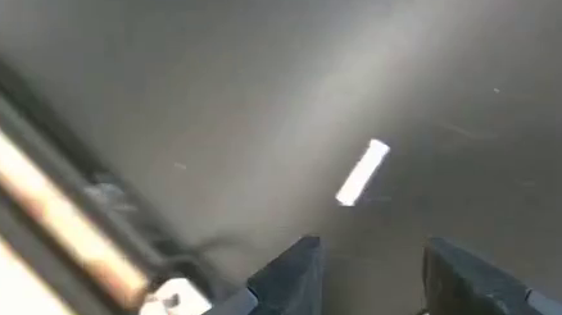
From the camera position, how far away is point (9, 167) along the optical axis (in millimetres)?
306

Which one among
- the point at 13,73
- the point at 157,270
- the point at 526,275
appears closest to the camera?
the point at 526,275

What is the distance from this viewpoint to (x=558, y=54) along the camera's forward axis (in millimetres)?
218

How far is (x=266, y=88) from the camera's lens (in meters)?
0.27

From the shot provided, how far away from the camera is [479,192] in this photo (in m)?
0.23

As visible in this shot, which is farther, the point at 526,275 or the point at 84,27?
the point at 84,27

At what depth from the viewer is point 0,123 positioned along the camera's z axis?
0.31 meters

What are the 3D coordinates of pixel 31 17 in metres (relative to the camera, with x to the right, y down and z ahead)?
(-0.170, -0.096, 0.315)

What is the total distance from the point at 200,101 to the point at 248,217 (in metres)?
0.08

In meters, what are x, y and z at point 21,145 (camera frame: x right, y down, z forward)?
(-0.176, -0.008, 0.307)

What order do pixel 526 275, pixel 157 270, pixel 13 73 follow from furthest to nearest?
pixel 13 73 > pixel 157 270 > pixel 526 275

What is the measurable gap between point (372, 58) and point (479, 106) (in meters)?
0.07

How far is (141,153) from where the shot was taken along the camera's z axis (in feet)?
0.96

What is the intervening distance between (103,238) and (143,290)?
4.3 centimetres

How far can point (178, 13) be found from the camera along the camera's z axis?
283mm

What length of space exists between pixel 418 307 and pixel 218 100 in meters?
0.18

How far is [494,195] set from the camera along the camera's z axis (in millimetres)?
230

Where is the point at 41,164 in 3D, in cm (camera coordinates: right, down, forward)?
(-16.1, 0.6, 30.3)

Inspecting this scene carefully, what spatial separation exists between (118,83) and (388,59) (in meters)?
0.18

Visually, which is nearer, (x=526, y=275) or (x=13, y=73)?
(x=526, y=275)

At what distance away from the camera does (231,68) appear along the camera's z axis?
27.4 cm

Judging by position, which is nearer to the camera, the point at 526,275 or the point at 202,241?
the point at 526,275

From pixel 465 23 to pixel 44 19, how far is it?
10.99 inches
